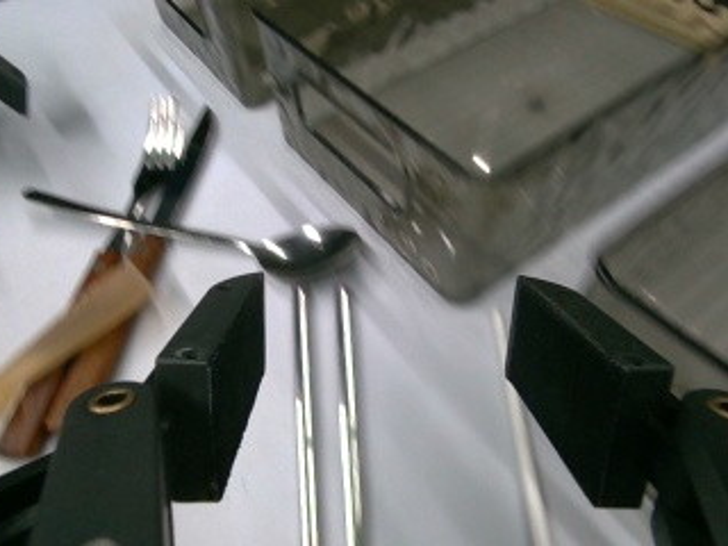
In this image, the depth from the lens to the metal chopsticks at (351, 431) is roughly 187 mm.
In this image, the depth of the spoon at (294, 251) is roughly 226 mm.
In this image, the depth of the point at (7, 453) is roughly 178 mm.
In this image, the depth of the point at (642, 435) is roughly 74 mm.
